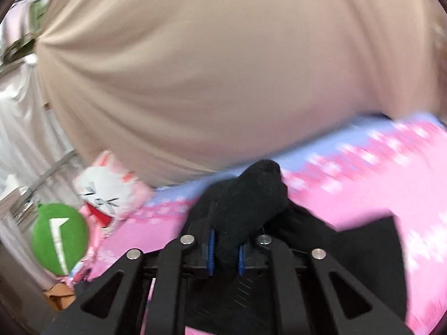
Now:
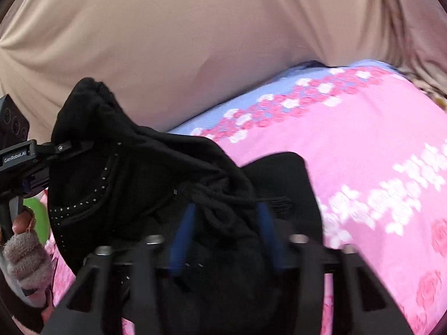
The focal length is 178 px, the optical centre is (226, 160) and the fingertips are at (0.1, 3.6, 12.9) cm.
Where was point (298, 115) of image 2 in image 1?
[379, 171]
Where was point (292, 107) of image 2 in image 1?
[372, 162]
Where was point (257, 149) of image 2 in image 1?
[354, 202]
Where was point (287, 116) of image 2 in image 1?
[370, 171]
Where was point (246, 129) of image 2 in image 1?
[338, 180]
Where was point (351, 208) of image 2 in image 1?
[416, 251]
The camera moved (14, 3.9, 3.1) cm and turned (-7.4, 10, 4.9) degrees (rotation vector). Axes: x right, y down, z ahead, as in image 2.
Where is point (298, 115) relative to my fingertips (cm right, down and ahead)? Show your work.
In image 1: (379, 171)
Lens distortion: too large to triangulate
Depth by eye ≈ 28.4 cm
Right of the camera ≈ 12.6 cm
Down from the camera ≈ -7.8 cm
Offset = (right, down, depth) - fingertips = (12.6, -7.8, 28.4) - (0.1, 3.6, 12.9) = (12.5, -11.4, 15.5) cm
If I closed now, would that point be between the fingertips? no
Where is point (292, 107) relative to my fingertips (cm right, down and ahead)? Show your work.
In image 1: (372, 162)
Lens distortion: too large to triangulate
Depth by eye ≈ 31.3 cm
Right of the camera ≈ 12.6 cm
Down from the camera ≈ -10.2 cm
Offset = (right, down, depth) - fingertips = (12.6, -10.2, 31.3) - (0.1, 3.6, 12.9) = (12.5, -13.8, 18.4) cm
If I closed now, would that point be between the fingertips? no
